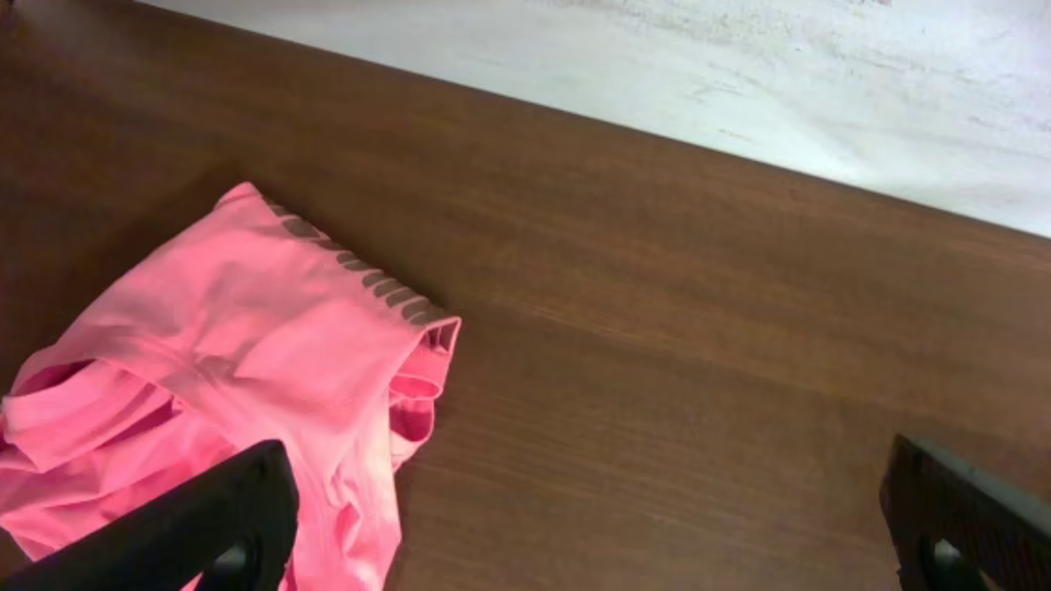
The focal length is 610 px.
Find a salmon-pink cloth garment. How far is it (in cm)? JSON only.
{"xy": [253, 341], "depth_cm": 31.9}
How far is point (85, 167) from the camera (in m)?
0.395
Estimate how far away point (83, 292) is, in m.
0.373
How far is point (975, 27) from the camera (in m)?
0.270
